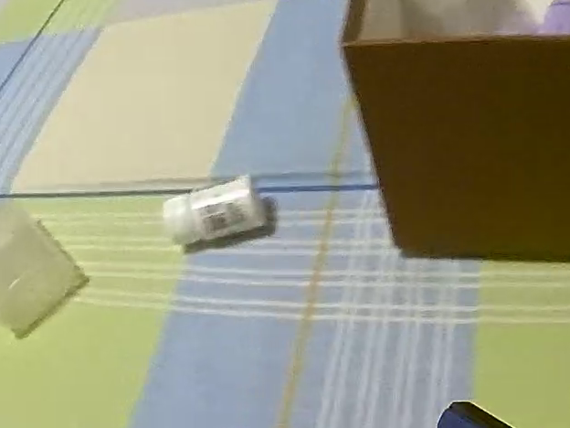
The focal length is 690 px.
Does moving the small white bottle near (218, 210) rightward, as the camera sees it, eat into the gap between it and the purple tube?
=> yes
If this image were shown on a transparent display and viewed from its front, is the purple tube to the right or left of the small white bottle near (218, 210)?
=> right
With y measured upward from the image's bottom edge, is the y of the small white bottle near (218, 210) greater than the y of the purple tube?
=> no
